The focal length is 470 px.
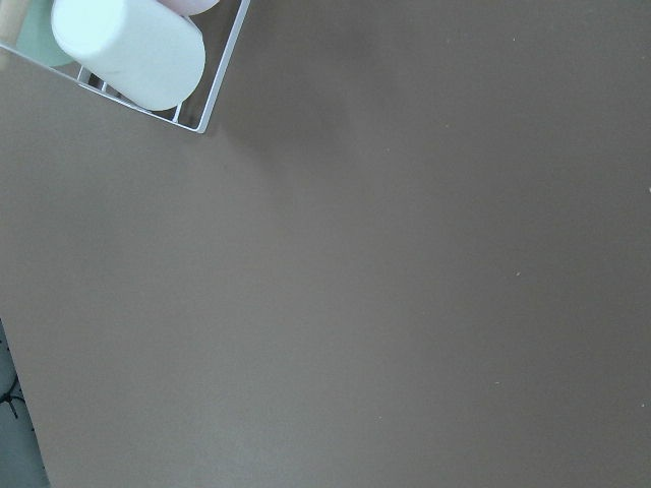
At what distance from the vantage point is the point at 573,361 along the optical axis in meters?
0.420

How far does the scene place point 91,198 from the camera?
47.2 centimetres

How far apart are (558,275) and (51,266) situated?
1.609 feet

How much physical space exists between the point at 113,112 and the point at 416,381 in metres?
0.390

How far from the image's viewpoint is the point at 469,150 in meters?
0.420

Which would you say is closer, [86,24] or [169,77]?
[86,24]

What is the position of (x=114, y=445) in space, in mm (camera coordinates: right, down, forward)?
(-218, 206, 487)

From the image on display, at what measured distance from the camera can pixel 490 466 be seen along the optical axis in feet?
1.432

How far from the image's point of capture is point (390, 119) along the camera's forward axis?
427 mm

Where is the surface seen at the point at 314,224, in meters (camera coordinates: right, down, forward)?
(-0.010, -0.021, 0.443)

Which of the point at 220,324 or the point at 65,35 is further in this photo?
the point at 220,324

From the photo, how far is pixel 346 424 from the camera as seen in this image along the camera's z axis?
45.2 cm

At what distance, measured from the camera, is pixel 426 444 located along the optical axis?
443mm

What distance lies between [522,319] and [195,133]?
348mm

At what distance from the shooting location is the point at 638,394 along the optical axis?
1.360 feet

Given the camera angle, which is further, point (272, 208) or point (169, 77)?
point (272, 208)

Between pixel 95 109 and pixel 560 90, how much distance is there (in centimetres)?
43.3

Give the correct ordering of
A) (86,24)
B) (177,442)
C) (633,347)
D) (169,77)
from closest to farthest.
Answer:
1. (86,24)
2. (169,77)
3. (633,347)
4. (177,442)

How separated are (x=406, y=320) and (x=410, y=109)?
7.57 inches

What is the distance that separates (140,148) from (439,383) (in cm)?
36.3

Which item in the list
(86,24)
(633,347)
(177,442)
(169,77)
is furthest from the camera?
(177,442)

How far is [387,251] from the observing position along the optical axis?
17.15 inches

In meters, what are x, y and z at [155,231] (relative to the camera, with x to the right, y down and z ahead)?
(-0.168, -0.015, 0.465)
